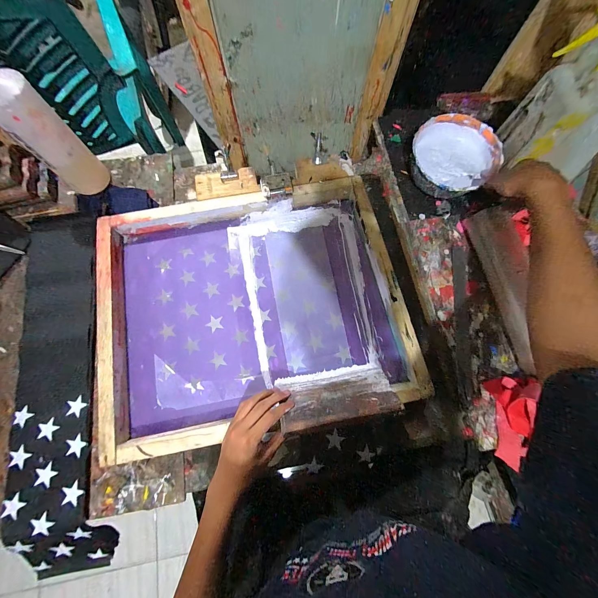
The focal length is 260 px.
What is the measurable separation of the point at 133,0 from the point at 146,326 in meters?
1.314

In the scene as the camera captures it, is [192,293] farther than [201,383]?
Yes

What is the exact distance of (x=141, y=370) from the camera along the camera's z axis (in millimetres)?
465

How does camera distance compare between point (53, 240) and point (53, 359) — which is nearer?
point (53, 359)

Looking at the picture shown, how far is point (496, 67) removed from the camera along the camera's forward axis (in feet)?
2.094

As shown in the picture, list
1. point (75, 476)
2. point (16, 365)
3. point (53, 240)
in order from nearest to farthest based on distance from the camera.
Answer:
point (75, 476)
point (16, 365)
point (53, 240)

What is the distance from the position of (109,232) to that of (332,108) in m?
0.553

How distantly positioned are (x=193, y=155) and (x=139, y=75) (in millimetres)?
374

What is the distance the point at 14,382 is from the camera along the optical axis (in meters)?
0.449

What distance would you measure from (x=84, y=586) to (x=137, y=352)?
937 mm

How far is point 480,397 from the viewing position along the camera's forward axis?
455 millimetres

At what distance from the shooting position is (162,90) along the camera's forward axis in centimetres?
123.8

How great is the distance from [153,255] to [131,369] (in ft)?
0.751

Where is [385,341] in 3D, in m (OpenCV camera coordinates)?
(0.164, 0.081, 0.486)

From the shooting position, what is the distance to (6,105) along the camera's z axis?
39.5 cm

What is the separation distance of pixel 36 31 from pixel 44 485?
35.07 inches

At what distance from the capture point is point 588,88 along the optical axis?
38.2cm

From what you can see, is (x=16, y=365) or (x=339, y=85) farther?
(x=339, y=85)

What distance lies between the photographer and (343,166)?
0.541 metres

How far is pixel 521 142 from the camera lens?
1.536ft

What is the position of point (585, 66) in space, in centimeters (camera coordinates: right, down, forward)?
(42.9, -34.8, 38.6)

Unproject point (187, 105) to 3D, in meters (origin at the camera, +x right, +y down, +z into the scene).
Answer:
(-0.358, -0.626, 0.830)

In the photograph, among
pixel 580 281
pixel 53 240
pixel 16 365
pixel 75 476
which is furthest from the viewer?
pixel 53 240
